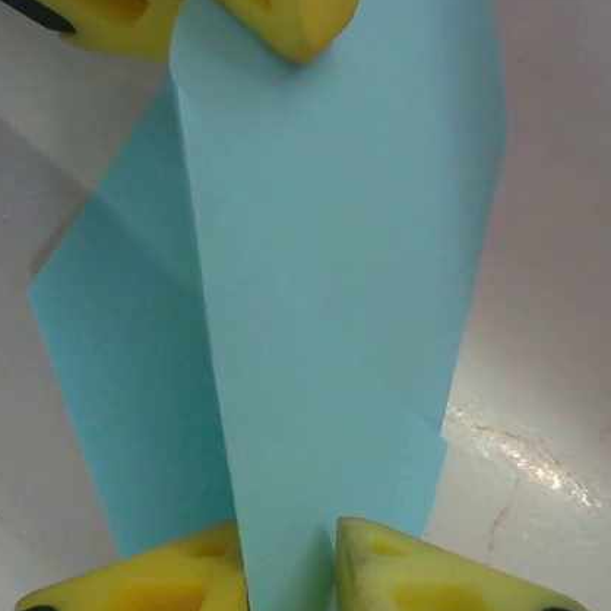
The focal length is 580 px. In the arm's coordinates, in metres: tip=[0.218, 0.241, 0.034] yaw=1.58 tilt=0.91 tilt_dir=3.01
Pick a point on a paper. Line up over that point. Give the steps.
Paper: pixel (364, 198)
Going straight down, the gripper lands at: (300, 548)
Error right in the picture ≈ 0.017 m
Error up in the picture ≈ 0.080 m
Picture right, in the arm's axes = (cos(yaw), sin(yaw)) = (cos(1.58), sin(1.58)) = (-0.009, 1.000)
Picture up, in the arm's axes = (-sin(yaw), cos(yaw)) = (-1.000, -0.009)
Move = error right * picture right + error up * picture up = 0.017 * (-0.009, 1.000) + 0.080 * (-1.000, -0.009) = (-0.080, 0.016) m
New position = tip + move = (0.218, 0.241) + (-0.080, 0.016) = (0.138, 0.257) m
Length of the move = sqrt((-0.080)^2 + 0.016^2) = 0.082 m
Lined up to begin with (within 0.02 m)? 0.082 >= 0.02, so no
